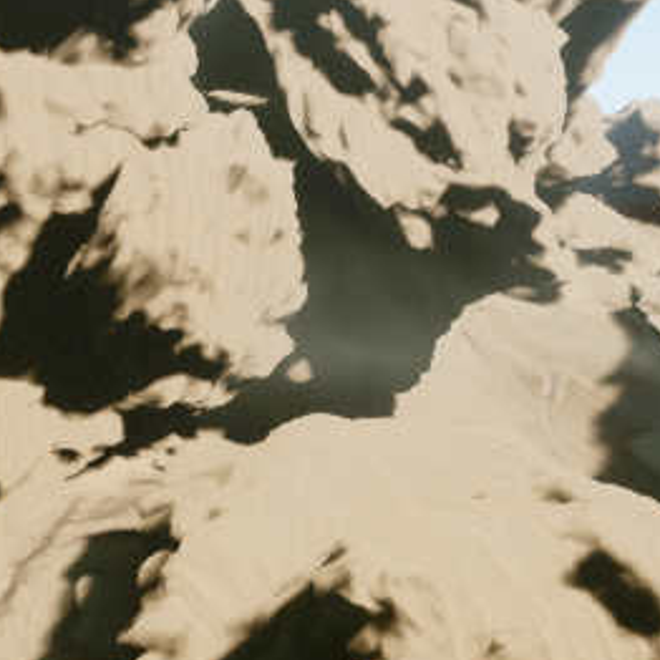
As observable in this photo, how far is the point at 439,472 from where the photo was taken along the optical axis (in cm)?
3459

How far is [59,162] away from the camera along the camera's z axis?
37.0 meters

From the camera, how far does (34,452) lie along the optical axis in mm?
38812

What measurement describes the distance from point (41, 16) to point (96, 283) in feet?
43.6

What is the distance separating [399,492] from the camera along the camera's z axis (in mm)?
33174

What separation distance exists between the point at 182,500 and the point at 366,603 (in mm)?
15582

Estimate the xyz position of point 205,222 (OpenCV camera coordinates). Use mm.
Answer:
(-6530, -5761, 42349)

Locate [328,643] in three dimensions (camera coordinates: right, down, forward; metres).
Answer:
(0.00, 7.75, 20.76)

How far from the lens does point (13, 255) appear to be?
1465 inches

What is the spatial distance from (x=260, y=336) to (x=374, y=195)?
1219 centimetres

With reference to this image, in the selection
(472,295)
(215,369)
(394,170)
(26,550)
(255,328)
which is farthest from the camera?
(472,295)

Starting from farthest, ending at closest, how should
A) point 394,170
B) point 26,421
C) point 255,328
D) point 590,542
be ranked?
point 394,170 > point 255,328 > point 26,421 > point 590,542

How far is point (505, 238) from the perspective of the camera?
5494 centimetres

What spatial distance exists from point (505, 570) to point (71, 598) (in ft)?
64.4

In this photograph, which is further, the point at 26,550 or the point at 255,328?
the point at 255,328

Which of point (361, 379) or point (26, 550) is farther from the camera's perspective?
point (361, 379)

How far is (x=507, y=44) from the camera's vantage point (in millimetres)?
60632

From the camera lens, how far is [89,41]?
3958cm

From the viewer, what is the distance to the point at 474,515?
24648 mm

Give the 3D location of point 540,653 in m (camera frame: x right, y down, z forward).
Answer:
(5.44, 8.25, 21.25)

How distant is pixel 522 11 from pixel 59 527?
51.6 metres

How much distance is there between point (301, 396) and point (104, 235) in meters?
21.7

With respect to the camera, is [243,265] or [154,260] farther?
[243,265]
